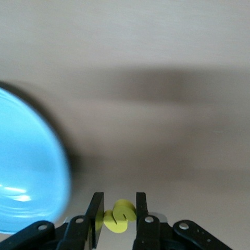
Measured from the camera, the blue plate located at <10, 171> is 0.250 meters away.
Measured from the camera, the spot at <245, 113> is 0.183 meters away.
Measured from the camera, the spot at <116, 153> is 0.220 meters away.
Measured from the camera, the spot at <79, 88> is 0.203 meters away.
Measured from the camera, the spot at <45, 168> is 0.235 meters away.
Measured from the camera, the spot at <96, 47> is 0.187 meters away.
